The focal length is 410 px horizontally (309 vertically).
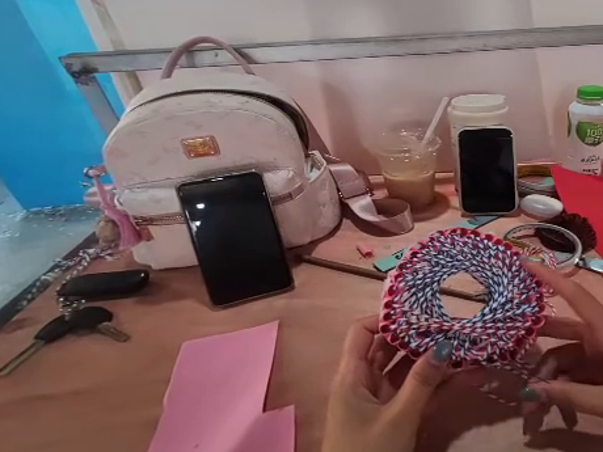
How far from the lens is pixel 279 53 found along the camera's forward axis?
1.735 feet

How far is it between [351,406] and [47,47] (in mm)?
2370

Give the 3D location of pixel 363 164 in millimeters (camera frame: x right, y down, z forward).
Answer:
(94, -127, 676)

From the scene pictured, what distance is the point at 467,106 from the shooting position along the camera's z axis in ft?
1.577

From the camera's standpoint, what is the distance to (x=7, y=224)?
3111mm

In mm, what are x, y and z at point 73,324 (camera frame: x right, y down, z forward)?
(-201, 110, 536)

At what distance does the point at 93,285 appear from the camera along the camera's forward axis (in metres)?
0.579

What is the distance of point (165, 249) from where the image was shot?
0.504 metres

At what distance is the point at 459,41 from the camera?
465mm

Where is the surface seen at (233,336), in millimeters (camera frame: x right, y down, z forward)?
(-51, 123, 461)

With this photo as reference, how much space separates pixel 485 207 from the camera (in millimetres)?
707

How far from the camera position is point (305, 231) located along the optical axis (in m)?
0.526

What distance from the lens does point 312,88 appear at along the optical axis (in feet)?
2.008
